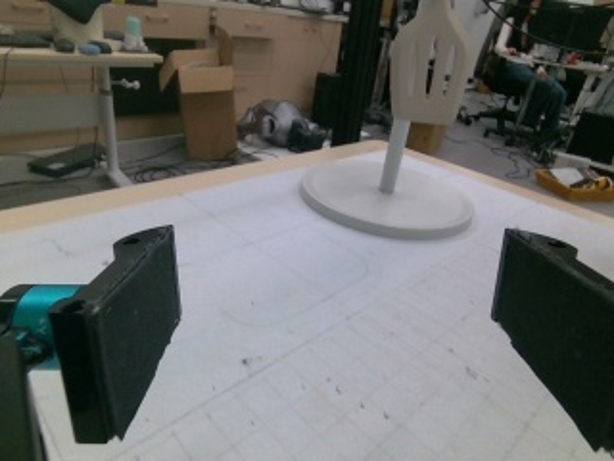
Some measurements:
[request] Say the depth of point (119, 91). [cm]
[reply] 242
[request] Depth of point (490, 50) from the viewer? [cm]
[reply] 382
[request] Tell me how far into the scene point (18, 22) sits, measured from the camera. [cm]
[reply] 189
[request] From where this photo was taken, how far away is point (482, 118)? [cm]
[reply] 383
